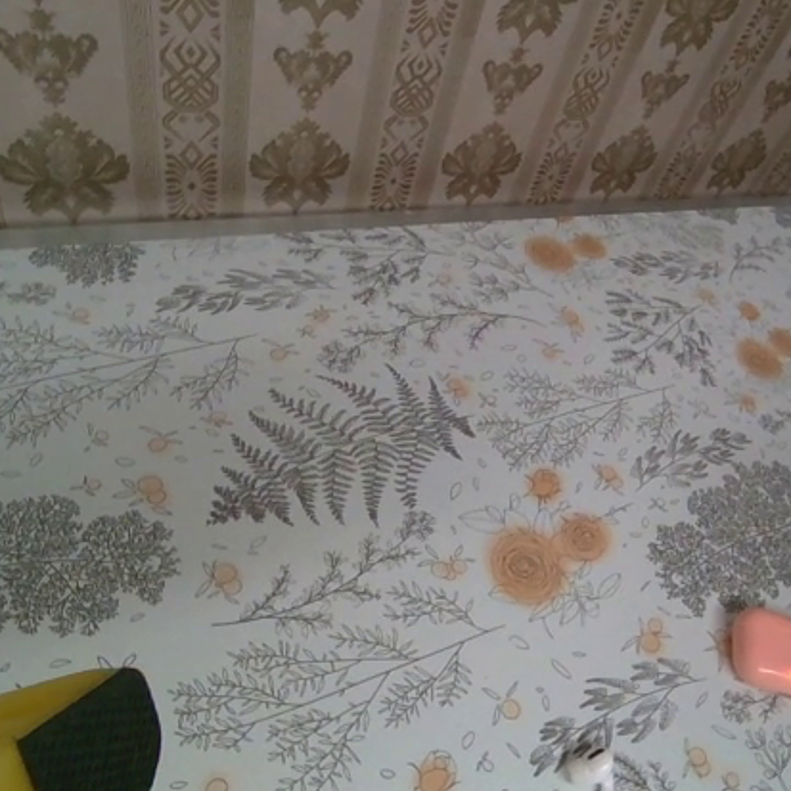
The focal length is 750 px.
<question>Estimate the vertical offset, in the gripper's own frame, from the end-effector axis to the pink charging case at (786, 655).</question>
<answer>21.0 cm down</answer>
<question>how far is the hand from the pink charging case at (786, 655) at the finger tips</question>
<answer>approximately 34.8 cm</answer>
